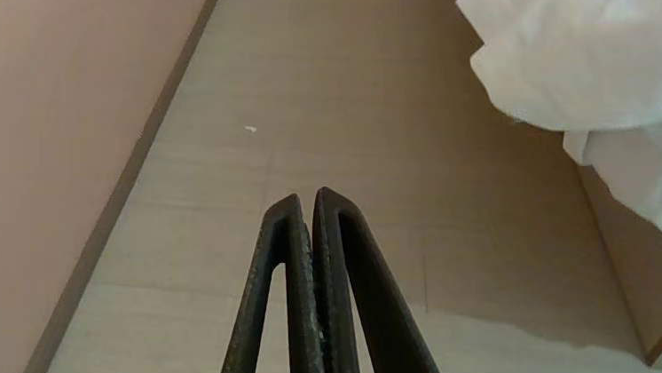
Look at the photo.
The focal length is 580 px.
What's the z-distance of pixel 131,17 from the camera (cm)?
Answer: 106.0
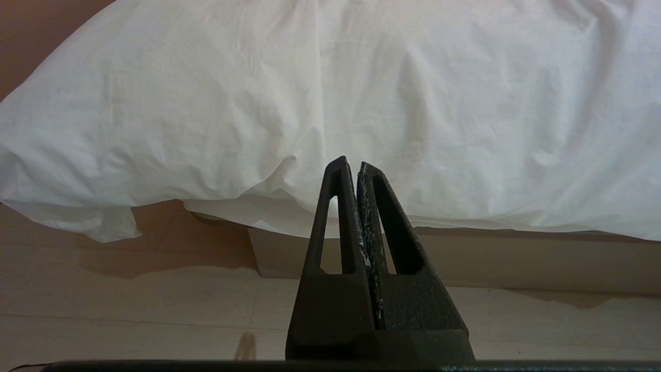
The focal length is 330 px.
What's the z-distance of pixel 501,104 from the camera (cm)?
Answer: 38.1
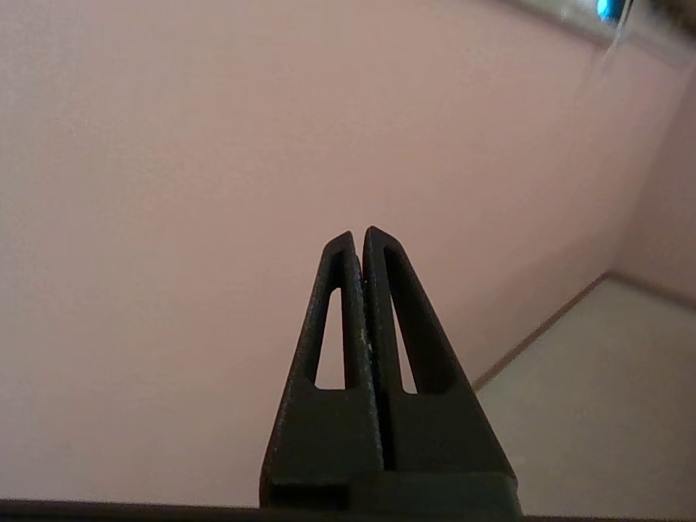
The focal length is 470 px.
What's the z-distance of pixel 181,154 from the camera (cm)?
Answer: 41.6
